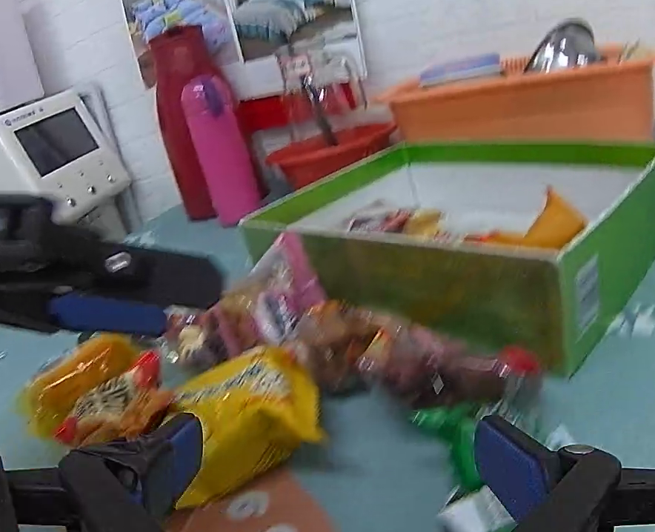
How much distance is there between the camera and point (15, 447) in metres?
0.337

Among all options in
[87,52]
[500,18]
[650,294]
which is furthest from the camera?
[87,52]

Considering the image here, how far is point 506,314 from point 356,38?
0.577 metres

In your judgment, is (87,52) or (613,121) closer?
(613,121)

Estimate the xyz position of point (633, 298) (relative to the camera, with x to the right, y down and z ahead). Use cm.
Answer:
(18.4, 1.8, 29.6)

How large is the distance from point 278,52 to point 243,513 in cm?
63.3

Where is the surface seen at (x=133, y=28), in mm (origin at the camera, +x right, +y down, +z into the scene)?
(-325, -399, 827)

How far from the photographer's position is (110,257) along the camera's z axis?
0.509 ft

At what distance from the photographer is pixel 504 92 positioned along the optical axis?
480 mm

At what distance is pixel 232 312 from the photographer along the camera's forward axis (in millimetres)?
314

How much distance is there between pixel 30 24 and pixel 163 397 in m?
0.975

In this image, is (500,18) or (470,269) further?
(500,18)

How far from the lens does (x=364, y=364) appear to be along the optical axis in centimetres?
23.4

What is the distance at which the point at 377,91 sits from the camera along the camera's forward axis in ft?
2.521

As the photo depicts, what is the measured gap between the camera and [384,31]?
0.734m

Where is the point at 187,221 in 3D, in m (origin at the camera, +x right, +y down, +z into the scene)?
(-0.211, -0.067, 0.813)

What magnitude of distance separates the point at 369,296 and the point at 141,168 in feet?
2.444

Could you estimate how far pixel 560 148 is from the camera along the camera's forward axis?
0.406 metres

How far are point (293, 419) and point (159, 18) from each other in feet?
2.574

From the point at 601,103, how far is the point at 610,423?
354mm

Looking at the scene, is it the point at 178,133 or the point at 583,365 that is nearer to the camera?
the point at 583,365

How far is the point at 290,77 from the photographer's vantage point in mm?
712

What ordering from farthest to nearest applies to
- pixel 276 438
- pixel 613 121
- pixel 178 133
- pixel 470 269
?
1. pixel 178 133
2. pixel 613 121
3. pixel 470 269
4. pixel 276 438
